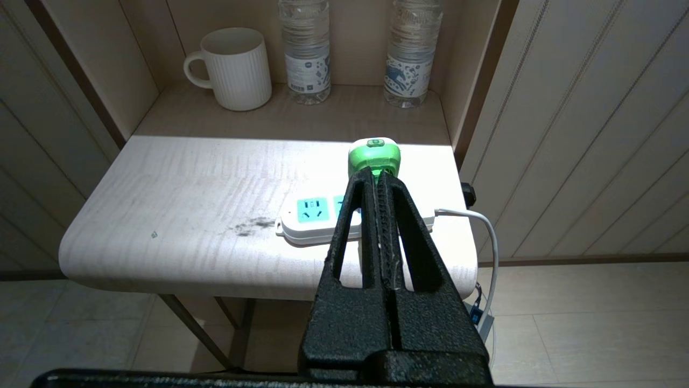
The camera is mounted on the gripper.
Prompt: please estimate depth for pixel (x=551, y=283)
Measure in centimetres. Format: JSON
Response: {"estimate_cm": 118.1}

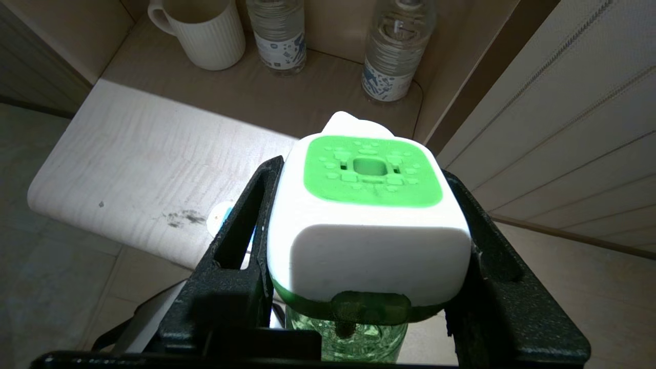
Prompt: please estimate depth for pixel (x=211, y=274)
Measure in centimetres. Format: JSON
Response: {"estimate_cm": 7.6}

